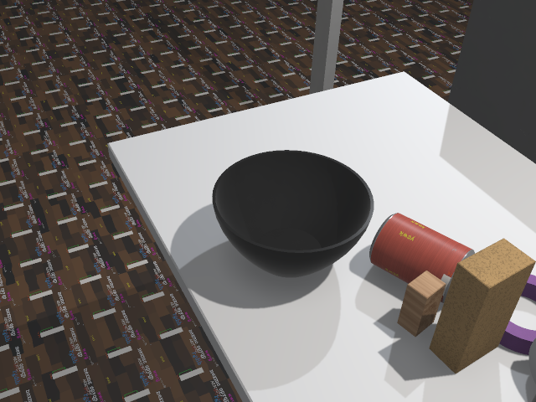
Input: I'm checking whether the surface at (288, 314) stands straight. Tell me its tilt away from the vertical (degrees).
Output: 90
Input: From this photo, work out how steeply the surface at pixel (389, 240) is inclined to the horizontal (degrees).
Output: 47
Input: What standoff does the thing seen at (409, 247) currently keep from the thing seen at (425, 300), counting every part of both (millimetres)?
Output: 10
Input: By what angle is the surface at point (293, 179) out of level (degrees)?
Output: 64
